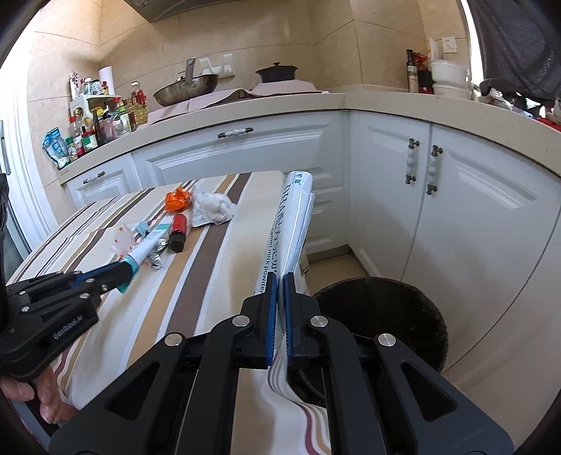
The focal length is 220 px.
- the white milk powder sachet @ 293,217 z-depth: 14.6 cm
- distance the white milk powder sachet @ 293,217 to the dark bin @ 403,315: 37.1 cm
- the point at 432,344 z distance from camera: 26.7 cm
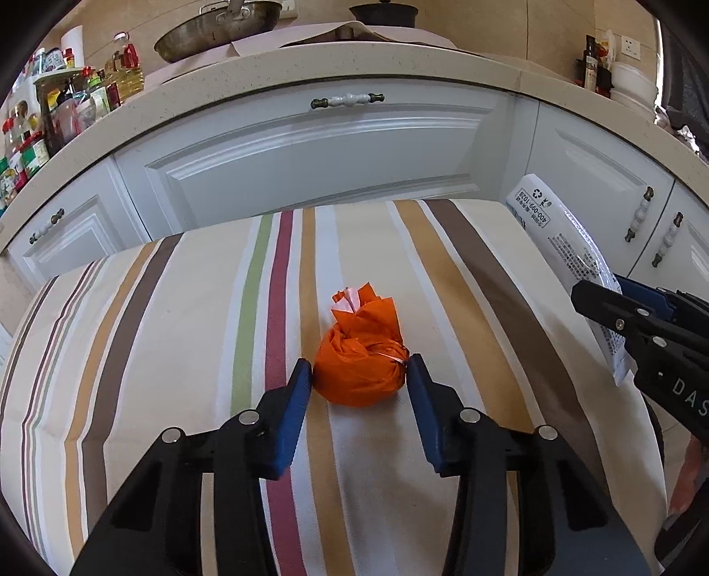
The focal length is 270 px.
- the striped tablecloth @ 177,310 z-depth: 17.0 cm
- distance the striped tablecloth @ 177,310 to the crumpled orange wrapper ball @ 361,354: 15.0 cm
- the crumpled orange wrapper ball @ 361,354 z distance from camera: 11.0 cm
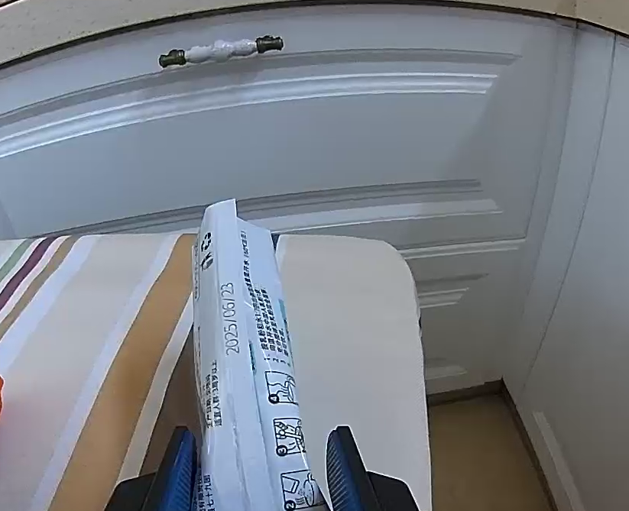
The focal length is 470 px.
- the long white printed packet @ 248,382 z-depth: 10.9 cm
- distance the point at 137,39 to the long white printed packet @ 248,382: 41.6 cm
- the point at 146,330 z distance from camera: 21.1 cm
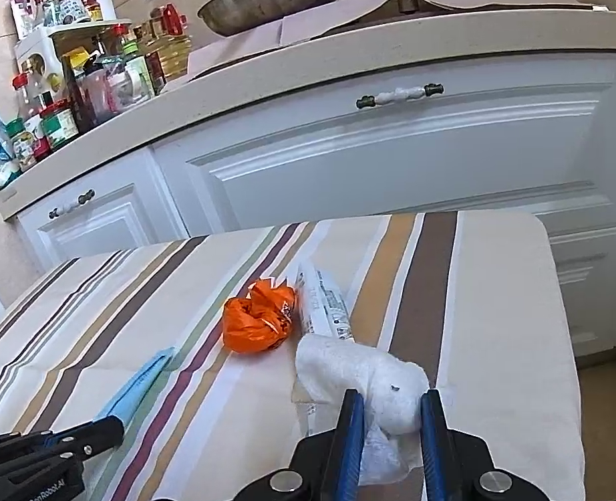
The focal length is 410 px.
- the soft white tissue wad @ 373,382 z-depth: 12.7 cm
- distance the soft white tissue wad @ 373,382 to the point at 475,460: 5.2 cm
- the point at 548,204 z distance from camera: 57.8 cm
